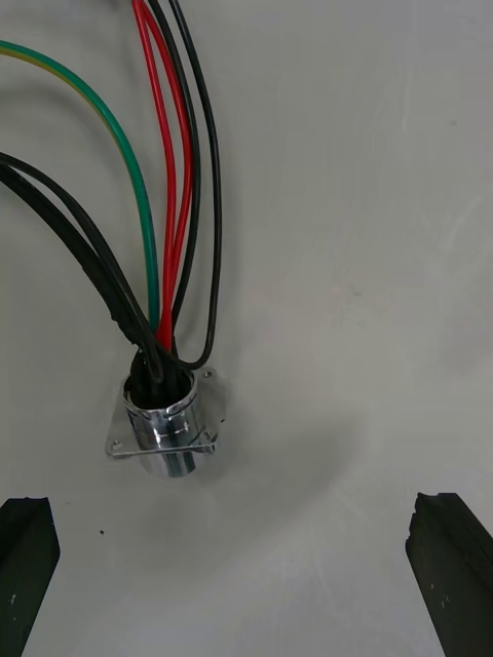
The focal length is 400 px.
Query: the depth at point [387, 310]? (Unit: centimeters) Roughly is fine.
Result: 12 centimeters
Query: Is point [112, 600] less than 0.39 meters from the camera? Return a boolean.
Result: true
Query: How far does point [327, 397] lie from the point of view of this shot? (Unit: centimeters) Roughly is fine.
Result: 13 centimeters
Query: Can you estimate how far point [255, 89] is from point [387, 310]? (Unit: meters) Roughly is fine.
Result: 0.08 meters
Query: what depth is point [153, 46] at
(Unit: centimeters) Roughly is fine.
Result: 11 centimeters
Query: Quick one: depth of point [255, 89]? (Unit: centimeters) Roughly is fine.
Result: 12 centimeters
